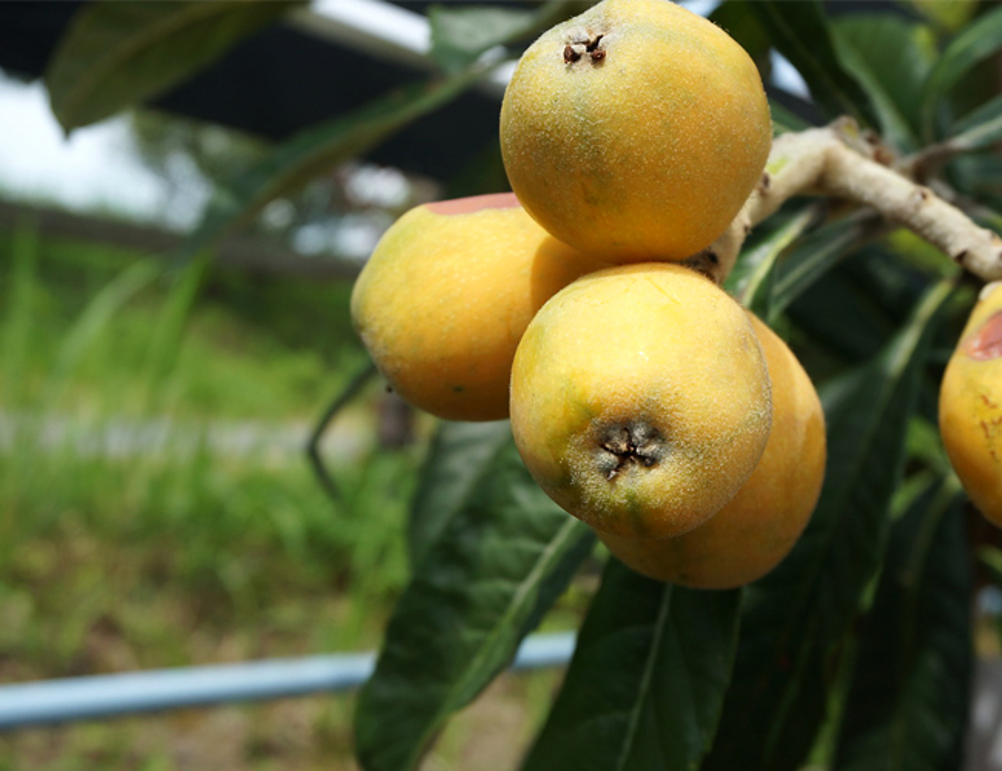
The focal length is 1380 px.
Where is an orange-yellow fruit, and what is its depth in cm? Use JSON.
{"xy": [642, 400], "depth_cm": 18.4}
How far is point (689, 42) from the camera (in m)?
0.20
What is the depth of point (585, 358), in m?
0.18
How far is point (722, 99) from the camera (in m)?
0.20
